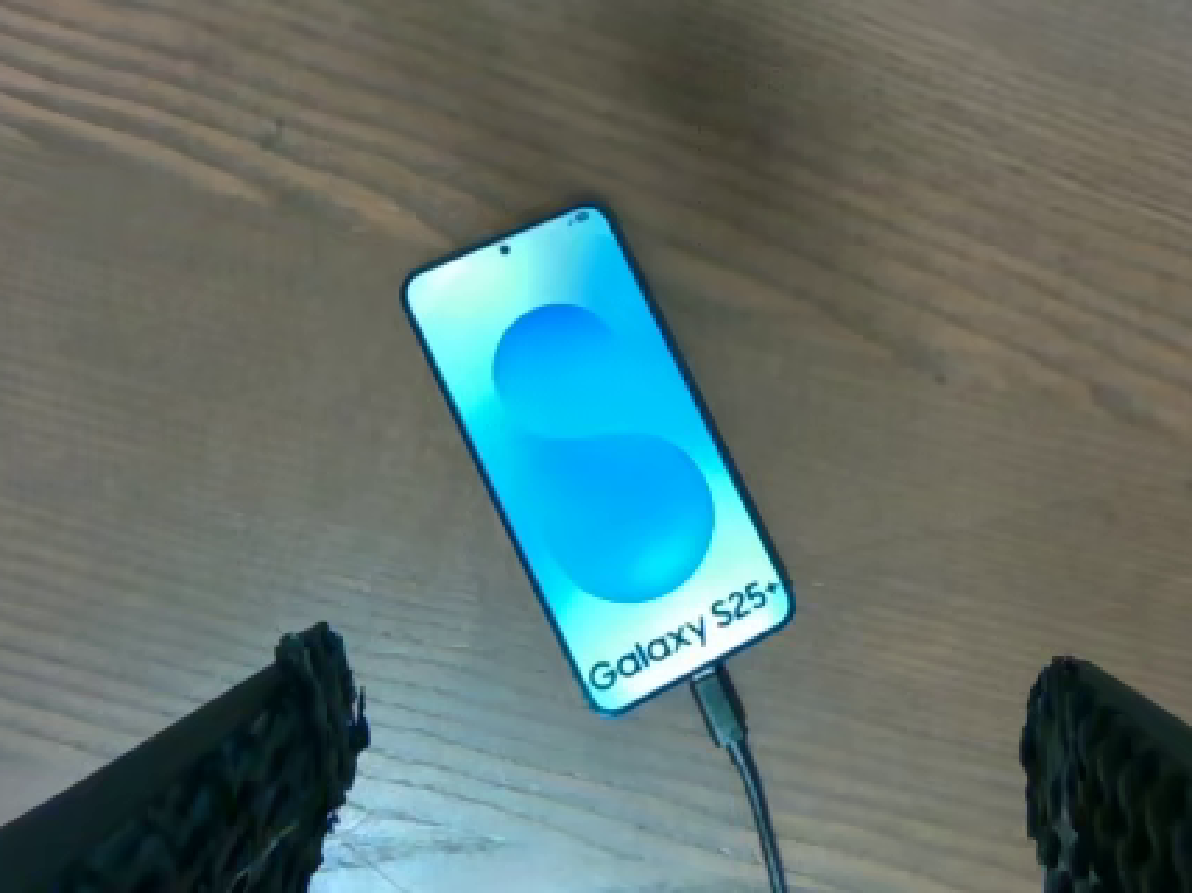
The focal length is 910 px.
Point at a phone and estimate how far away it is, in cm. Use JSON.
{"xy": [568, 389], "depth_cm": 30.1}
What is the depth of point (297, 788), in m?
0.089
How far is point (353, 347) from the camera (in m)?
0.299
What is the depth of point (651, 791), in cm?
29.5
